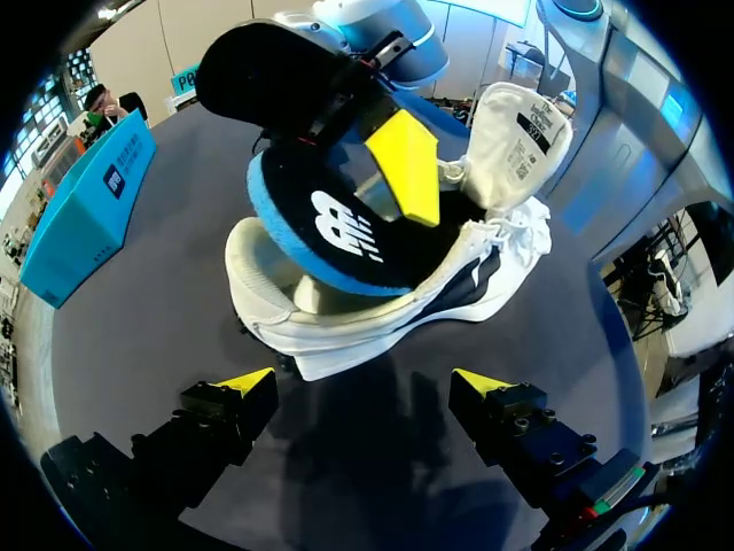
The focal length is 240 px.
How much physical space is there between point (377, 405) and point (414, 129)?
0.592 feet

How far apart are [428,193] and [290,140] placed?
3.62 inches

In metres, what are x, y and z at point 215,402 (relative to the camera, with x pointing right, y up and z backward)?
(-0.049, -0.039, -0.061)

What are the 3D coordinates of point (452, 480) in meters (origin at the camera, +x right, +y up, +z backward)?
(0.071, -0.161, -0.137)

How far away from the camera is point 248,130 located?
353mm

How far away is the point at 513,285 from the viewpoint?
177mm

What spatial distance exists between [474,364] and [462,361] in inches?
0.45

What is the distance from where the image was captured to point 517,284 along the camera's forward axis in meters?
0.180

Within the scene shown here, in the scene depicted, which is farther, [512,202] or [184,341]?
[184,341]

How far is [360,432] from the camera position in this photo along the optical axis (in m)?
0.159

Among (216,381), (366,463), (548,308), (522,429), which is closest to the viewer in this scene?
(522,429)

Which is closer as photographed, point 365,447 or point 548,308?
point 365,447

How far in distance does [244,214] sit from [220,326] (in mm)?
135

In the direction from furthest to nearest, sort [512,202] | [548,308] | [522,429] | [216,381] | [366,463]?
[548,308] → [216,381] → [366,463] → [512,202] → [522,429]

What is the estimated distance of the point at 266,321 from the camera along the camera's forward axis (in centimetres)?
10.4

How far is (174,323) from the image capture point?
0.621 feet

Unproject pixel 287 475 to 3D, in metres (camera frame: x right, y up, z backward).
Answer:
(-0.061, -0.153, -0.138)

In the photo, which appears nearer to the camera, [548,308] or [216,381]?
[216,381]

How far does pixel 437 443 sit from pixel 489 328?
110 mm

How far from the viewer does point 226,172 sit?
0.292 metres

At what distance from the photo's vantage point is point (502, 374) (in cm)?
17.8

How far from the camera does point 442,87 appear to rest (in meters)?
1.811
